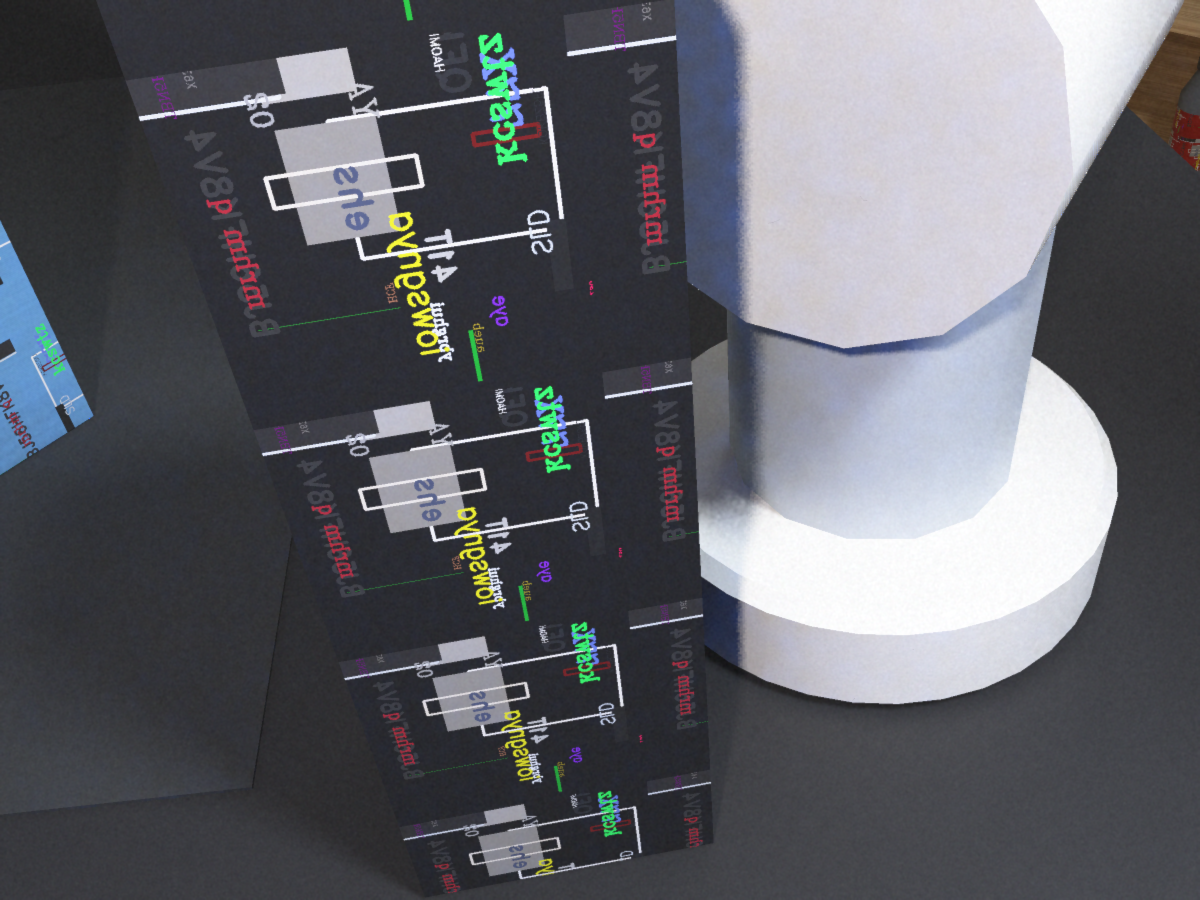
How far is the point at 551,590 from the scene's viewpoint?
22.3 centimetres

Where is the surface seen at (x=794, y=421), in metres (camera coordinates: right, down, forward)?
(0.046, -0.007, 0.294)

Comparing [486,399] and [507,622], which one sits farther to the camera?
[507,622]

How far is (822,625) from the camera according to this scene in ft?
0.969

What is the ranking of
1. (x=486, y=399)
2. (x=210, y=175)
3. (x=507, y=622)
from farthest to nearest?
(x=507, y=622)
(x=486, y=399)
(x=210, y=175)

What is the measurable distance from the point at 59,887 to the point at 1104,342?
0.347 m

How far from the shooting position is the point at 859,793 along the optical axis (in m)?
0.297

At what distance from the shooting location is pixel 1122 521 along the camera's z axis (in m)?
0.353

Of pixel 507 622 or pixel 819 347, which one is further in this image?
pixel 819 347

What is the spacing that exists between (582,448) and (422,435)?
26mm

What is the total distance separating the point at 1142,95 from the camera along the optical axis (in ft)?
6.060

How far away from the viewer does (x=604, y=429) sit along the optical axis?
0.200 meters

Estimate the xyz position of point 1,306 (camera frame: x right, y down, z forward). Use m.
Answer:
(-0.185, -0.044, 0.385)

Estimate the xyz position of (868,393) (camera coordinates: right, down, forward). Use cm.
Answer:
(6.0, -1.3, 27.8)

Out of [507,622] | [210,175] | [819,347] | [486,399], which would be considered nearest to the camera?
[210,175]

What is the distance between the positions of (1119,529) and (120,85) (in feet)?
1.690

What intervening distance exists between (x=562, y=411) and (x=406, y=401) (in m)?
0.024

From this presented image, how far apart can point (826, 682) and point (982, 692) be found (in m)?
0.041

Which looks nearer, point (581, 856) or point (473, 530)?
point (473, 530)

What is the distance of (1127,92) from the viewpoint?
23.7 centimetres

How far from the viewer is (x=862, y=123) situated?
8.52 inches

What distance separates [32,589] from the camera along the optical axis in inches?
14.52

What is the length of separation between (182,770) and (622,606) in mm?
151
